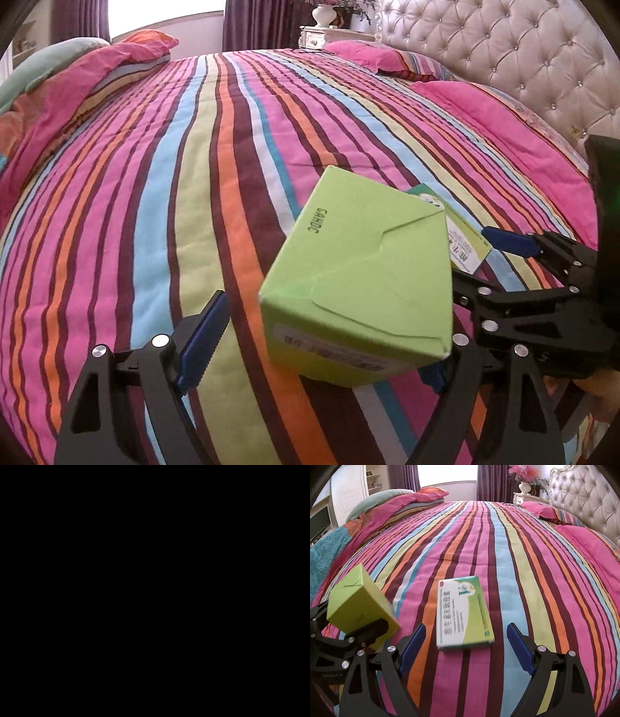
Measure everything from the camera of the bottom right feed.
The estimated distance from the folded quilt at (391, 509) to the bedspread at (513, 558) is 67.9 centimetres.
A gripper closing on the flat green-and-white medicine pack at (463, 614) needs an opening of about 5.2 centimetres.
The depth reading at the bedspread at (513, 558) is 21.5 centimetres.
